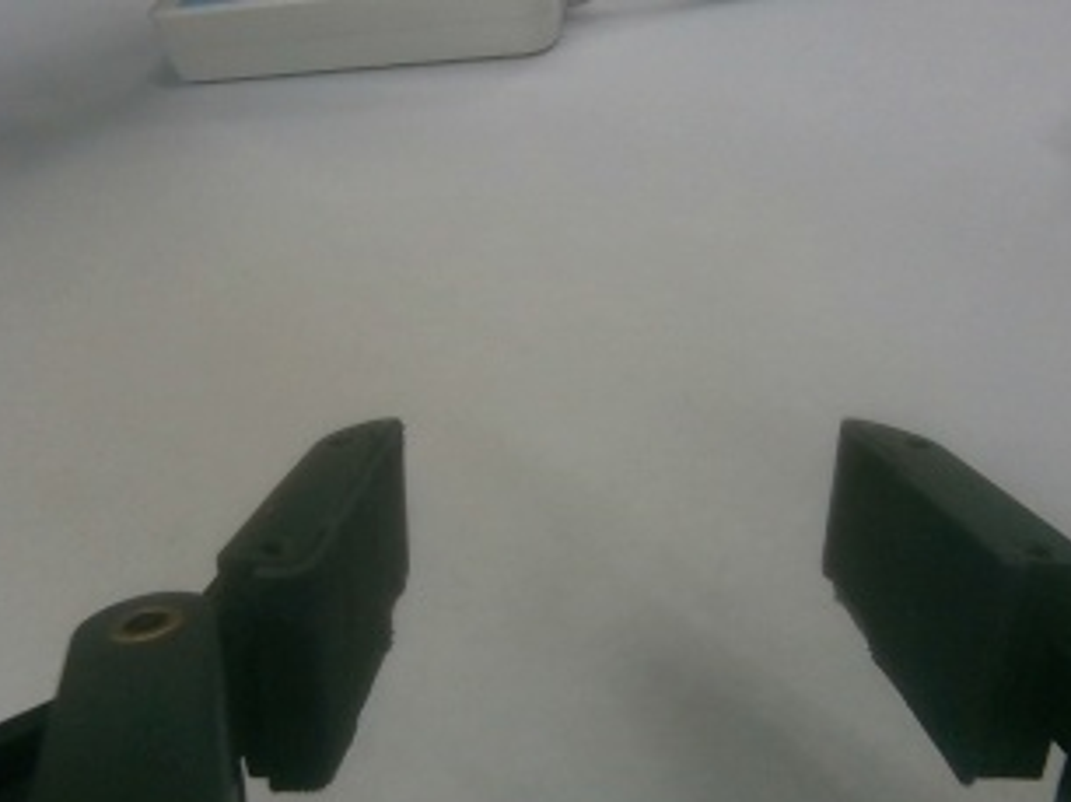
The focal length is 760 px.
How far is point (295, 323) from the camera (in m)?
0.211
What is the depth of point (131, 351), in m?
0.213
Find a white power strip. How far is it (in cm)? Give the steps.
Location: (229, 40)
Edge pixels: (162, 40), (554, 40)
Span in pixels = 554 − 162 = 392 px
Physical span ≈ 15.9 cm
Distance from the camera = focal length × physical span / span in pixels = 760 × 15.9 / 392 = 30.8 cm
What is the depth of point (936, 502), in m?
0.077
